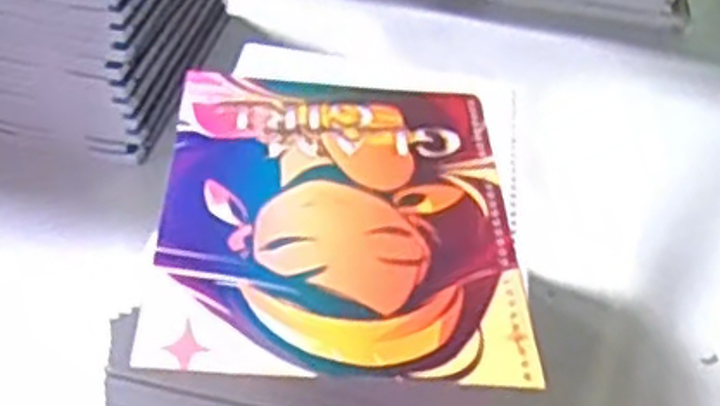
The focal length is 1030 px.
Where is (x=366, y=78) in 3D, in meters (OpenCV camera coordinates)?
(0.003, -0.063, 0.524)

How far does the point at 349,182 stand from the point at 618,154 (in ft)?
0.889

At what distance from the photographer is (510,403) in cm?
52.4

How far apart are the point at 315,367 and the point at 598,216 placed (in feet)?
0.937

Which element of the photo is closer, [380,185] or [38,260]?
[380,185]

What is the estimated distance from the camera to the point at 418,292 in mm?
400

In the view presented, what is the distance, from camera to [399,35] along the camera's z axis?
739 millimetres

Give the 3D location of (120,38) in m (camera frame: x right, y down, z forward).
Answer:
(-0.130, -0.089, 0.560)

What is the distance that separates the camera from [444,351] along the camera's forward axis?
0.377 m

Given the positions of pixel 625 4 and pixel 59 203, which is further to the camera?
pixel 625 4

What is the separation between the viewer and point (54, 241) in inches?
21.94

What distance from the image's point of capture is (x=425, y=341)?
0.379m

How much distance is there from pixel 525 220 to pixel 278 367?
262 millimetres

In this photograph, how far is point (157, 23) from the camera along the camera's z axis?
60.4 cm

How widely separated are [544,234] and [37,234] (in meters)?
0.281

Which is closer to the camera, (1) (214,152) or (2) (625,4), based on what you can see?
(1) (214,152)

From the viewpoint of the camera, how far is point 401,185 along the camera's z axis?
45.3 centimetres

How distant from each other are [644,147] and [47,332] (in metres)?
0.390

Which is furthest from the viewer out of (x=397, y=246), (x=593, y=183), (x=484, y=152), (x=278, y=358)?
(x=593, y=183)

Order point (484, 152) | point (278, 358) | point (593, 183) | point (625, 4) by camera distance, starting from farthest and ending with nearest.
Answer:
point (625, 4)
point (593, 183)
point (484, 152)
point (278, 358)

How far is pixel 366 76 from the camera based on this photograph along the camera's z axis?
526 mm

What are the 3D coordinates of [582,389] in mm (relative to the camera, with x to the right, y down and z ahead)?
(112, 94, 518)

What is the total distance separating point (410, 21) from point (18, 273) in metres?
0.358
